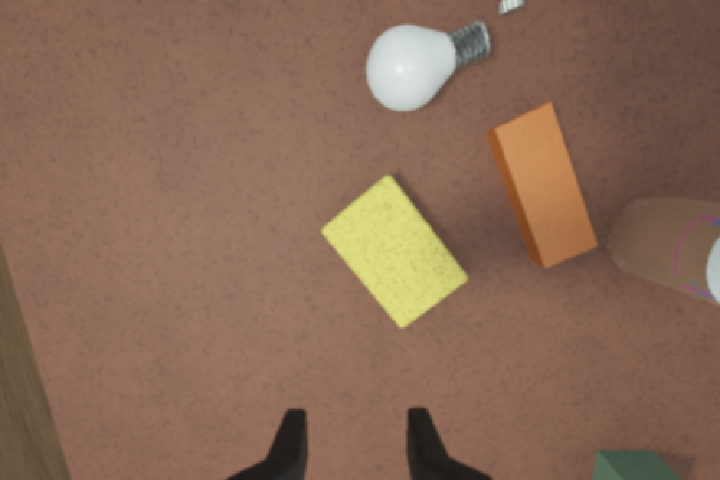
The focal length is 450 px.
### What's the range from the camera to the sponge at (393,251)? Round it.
Around 36 centimetres.

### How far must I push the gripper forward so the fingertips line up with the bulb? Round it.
Around 22 centimetres.

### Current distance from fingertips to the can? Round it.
Around 27 centimetres.

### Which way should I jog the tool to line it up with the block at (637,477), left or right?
Right.

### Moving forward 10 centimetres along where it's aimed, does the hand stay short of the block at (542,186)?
Yes.

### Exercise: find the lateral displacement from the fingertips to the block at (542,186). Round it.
15 centimetres to the right.

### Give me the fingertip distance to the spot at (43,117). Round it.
Around 40 centimetres.

